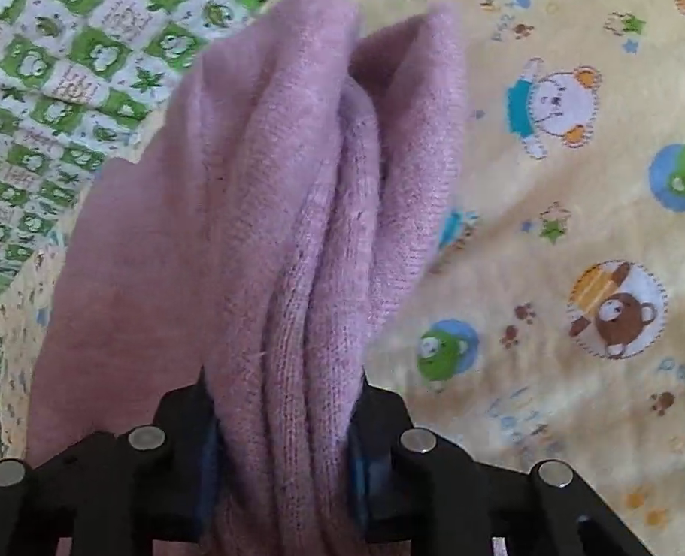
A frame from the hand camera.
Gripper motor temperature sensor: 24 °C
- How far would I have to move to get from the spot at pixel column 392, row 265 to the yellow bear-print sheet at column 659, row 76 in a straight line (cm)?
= 10.7
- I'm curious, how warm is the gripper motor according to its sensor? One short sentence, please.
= The gripper motor is at 24 °C.
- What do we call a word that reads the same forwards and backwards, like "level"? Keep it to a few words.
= It's called a palindrome
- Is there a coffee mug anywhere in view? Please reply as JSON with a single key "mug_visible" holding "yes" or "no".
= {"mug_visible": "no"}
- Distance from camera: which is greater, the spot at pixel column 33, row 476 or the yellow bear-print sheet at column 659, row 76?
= yellow bear-print sheet at column 659, row 76
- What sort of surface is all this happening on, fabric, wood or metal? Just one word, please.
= Fabric
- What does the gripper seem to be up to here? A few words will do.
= Gripping a pink knitted cloth
